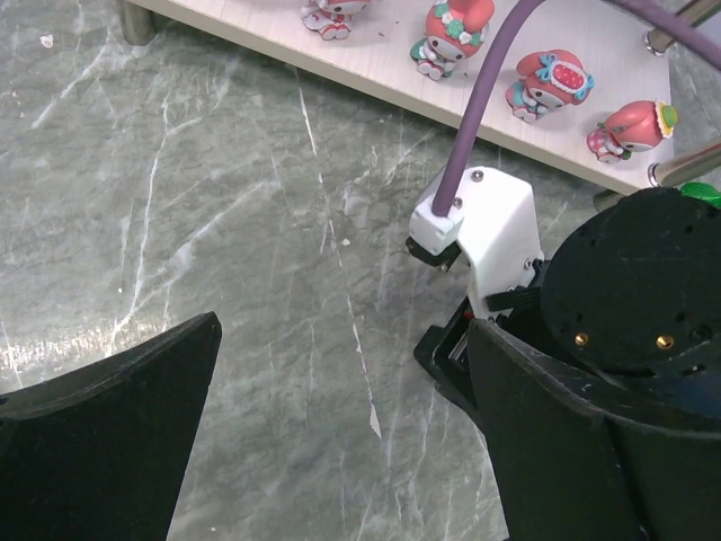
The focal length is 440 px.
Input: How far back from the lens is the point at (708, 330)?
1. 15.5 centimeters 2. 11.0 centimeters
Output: 2
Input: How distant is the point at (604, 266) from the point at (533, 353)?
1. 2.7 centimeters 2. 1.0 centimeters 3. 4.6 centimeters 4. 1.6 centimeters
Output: 3
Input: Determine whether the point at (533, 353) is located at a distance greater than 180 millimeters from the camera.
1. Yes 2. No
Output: 2
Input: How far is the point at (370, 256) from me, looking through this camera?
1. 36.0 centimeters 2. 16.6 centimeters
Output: 1
